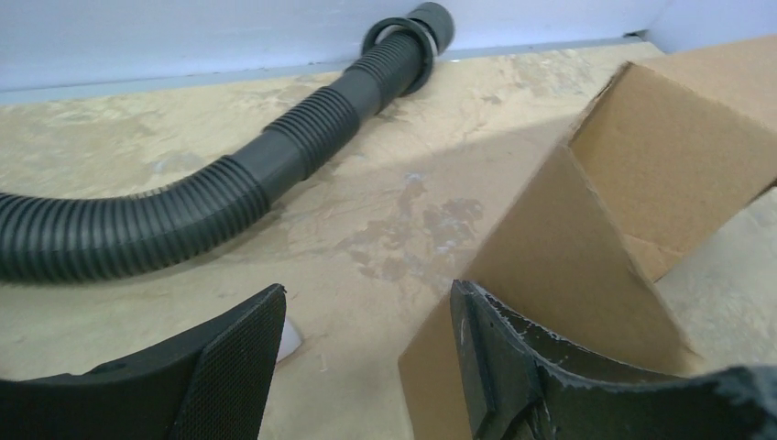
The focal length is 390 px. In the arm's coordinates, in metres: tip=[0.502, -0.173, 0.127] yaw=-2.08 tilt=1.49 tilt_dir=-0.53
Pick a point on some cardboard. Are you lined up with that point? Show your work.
Cardboard: pixel (659, 164)
Going straight down, the gripper lands at: (339, 371)
Error right in the image ≈ 0.086 m
Error up in the image ≈ 0.025 m
Image right, in the arm's axes = (cos(yaw), sin(yaw)) = (cos(-2.08), sin(-2.08)) = (-0.487, -0.873)
Image up, in the arm's axes = (-sin(yaw), cos(yaw)) = (0.873, -0.487)
Move = error right × image right + error up × image up = 0.086 × (-0.487, -0.873) + 0.025 × (0.873, -0.487) = (-0.020, -0.087) m
Target = tip + move = (0.502, -0.173) + (-0.020, -0.087) = (0.482, -0.260) m
Length of the move = √((-0.020)² + (-0.087)²) = 0.089 m
Lined up (within 0.02 m)? 0.089 ≥ 0.02, so no
